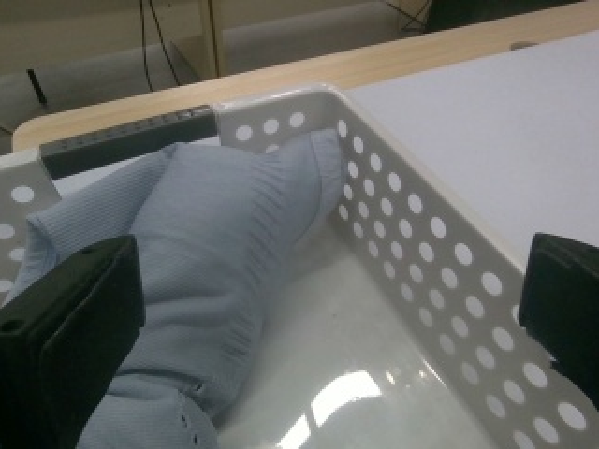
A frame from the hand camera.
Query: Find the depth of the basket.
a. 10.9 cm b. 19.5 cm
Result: b.
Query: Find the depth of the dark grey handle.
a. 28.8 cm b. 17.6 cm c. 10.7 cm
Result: b.
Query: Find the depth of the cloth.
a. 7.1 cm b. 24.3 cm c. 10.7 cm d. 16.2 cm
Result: d.
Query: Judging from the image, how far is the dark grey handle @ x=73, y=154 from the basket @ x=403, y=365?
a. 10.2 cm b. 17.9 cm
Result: b.
